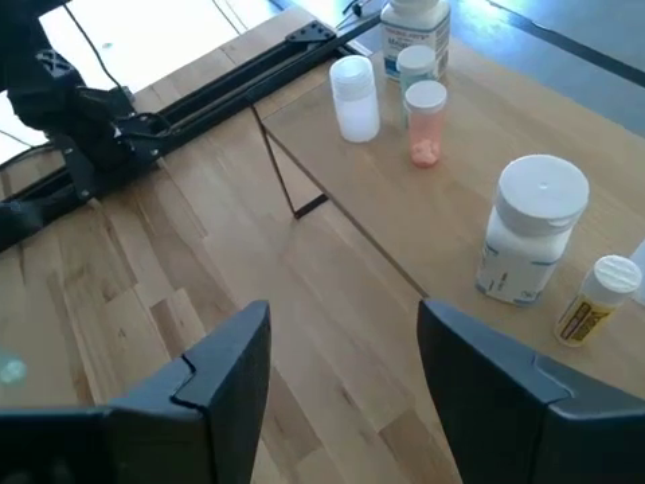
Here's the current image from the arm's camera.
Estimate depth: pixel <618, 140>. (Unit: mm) 318 mm.
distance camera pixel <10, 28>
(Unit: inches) 18.3 in.
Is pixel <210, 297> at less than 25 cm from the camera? Nope.
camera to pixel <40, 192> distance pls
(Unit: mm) 615 mm.
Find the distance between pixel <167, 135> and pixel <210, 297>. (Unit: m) 0.278 m.
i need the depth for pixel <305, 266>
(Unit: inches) 19.1 in.
